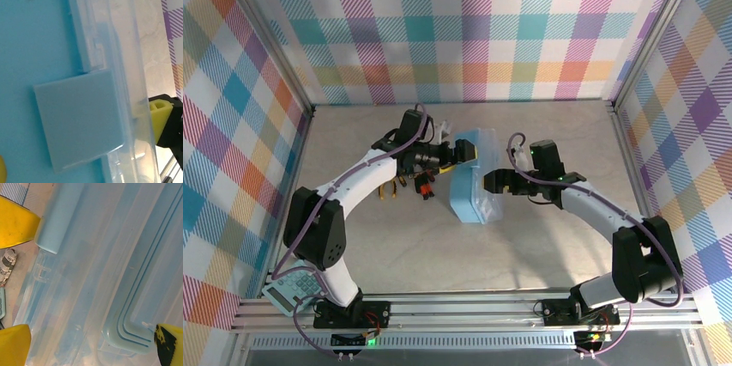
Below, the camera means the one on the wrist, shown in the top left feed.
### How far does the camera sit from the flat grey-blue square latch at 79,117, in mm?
Approximately 110 millimetres.

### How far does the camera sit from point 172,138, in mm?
Approximately 231 millimetres.

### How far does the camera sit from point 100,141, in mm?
Approximately 116 millimetres.

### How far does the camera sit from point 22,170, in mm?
Approximately 105 millimetres.

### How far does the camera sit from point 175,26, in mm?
Approximately 628 millimetres.

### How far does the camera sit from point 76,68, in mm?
Approximately 113 millimetres.

